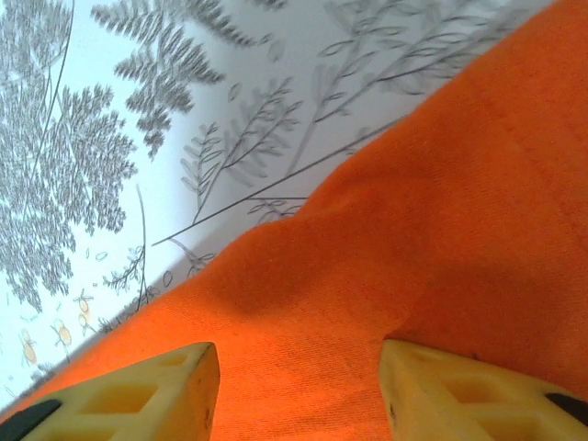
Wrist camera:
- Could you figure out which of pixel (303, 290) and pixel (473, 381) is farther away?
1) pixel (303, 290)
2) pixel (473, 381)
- 1)
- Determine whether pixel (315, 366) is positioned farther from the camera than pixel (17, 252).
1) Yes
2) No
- 2)
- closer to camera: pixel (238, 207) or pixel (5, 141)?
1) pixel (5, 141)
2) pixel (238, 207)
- 2)
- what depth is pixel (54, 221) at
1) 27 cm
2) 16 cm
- 2)
